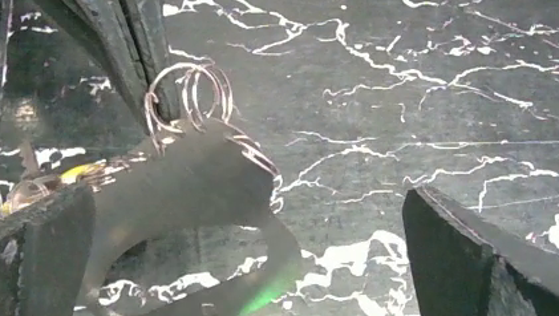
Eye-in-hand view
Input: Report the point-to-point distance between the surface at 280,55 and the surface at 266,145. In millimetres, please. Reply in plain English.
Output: The actual distance between the surface at 280,55 and the surface at 266,145 is close to 63 millimeters.
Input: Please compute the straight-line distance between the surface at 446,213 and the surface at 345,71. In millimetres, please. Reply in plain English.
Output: A string stretched from the surface at 446,213 to the surface at 345,71 would measure 251 millimeters.
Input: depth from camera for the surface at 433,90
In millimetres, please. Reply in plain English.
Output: Measured from the camera, the surface at 433,90 is 368 millimeters away.
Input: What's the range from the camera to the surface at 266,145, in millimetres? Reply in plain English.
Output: Looking through the camera, the surface at 266,145 is about 329 millimeters away.
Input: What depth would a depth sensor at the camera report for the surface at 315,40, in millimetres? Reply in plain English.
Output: Seen from the camera, the surface at 315,40 lies at a depth of 365 millimeters.
